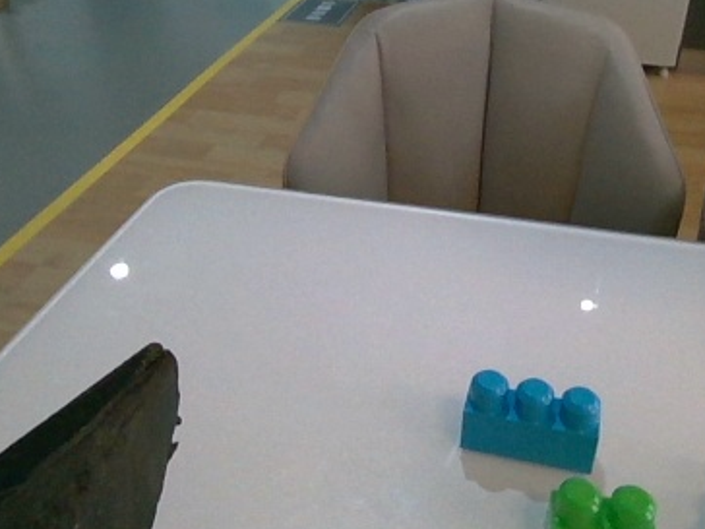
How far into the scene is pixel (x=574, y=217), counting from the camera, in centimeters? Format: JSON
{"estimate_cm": 91.2}

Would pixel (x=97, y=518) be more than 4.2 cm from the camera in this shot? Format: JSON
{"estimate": true}

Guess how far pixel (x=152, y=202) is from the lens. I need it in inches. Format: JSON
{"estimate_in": 34.9}

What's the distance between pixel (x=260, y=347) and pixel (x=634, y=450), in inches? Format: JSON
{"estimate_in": 12.2}

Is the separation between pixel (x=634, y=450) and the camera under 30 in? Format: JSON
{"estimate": true}

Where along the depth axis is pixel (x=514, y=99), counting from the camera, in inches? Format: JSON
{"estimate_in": 34.6}

